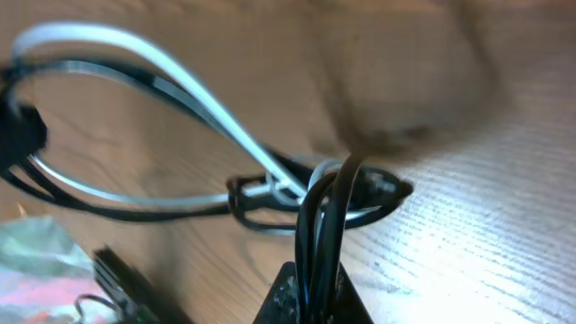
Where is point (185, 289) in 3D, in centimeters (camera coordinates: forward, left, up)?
(44.5, 13.0, -16.3)

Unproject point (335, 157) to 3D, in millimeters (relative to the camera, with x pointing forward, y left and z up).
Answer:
(260, -36, 4)

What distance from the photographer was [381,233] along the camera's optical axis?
0.792 ft

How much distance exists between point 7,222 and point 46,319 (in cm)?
30.4

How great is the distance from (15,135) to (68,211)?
0.692 meters

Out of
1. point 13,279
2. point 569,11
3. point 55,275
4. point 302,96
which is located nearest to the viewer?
point 569,11

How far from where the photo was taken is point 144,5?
41.9cm

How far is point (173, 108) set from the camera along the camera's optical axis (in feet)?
1.328

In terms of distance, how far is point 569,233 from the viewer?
168 mm

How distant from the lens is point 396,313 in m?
0.241

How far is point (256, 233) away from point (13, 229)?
80.4cm

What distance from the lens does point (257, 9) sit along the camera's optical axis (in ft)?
0.971

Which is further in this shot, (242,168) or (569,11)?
(242,168)

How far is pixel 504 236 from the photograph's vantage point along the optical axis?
18.8 centimetres

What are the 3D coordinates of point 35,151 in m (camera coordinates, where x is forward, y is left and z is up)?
(0.156, 0.110, 0.004)

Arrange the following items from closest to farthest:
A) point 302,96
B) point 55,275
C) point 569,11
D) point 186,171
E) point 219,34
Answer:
point 569,11, point 302,96, point 219,34, point 186,171, point 55,275

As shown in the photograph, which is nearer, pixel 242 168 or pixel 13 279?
pixel 242 168

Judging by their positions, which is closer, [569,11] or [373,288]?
[569,11]

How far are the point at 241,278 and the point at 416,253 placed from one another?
20.1 cm

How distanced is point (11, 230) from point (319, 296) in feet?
3.332

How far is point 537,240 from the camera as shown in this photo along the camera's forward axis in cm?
17.7

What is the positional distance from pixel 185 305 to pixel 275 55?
34.2 centimetres

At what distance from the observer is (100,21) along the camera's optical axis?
1.659 ft
